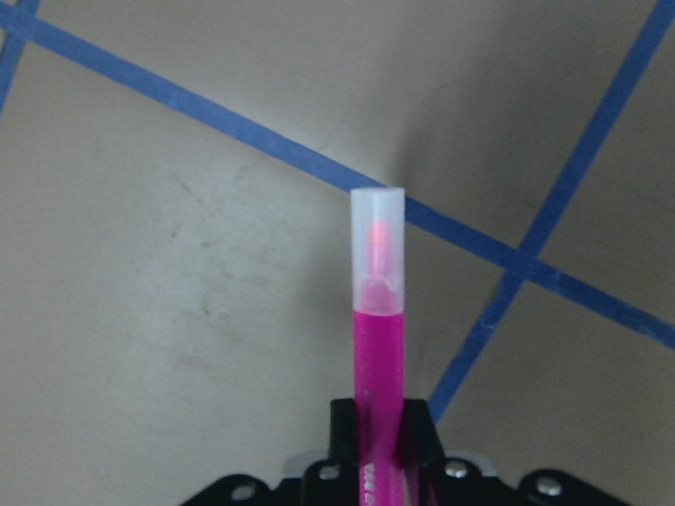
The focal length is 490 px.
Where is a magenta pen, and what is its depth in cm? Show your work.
Position in the image: (378, 208)
Edge pixels: (354, 346), (403, 346)
Size in the image = 403 - 354 = 49 px
True size ≈ 1.5 cm
Depth = focal length × true size / size in the image = 490 × 1.5 / 49 = 15.0 cm
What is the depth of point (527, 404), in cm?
24.5
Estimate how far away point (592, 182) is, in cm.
21.8
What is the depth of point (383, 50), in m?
0.20
